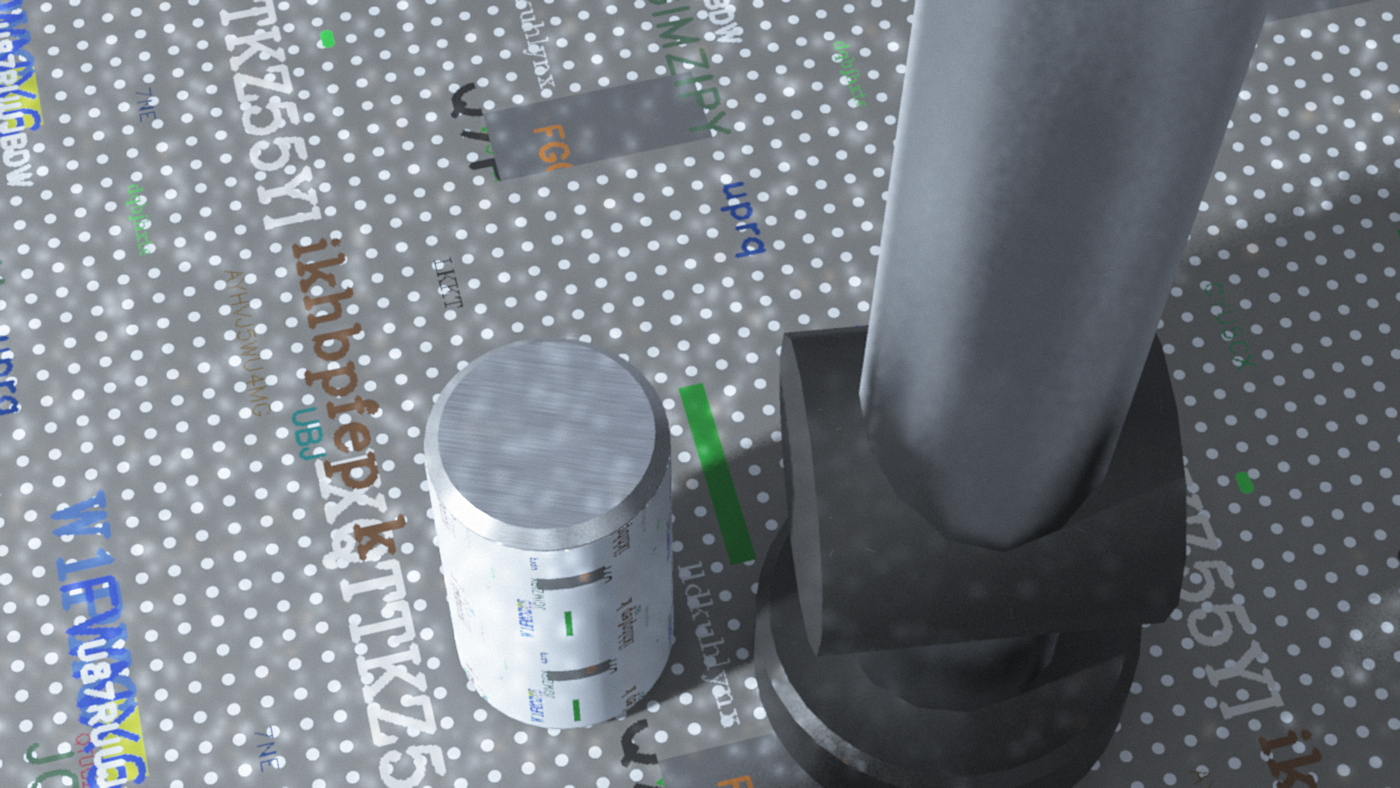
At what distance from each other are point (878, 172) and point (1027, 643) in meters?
0.225

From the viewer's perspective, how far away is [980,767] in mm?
747

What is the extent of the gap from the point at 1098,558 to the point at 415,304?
11.33 inches

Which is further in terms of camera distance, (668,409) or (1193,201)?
(668,409)

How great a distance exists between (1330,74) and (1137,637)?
0.831ft

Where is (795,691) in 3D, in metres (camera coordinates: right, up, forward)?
(0.027, -0.086, 0.759)

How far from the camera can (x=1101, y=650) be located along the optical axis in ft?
2.512

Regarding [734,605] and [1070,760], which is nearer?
[1070,760]

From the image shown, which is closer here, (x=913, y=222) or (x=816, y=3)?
(x=913, y=222)

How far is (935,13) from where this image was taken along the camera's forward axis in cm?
49.6

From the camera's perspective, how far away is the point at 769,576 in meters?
0.779

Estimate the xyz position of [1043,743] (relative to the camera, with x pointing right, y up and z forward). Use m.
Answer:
(0.098, -0.100, 0.750)

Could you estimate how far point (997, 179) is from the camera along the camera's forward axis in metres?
0.517

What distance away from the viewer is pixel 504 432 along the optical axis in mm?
702

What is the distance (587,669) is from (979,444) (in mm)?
182

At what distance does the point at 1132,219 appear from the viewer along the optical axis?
1.722ft

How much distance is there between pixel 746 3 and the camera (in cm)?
93.6
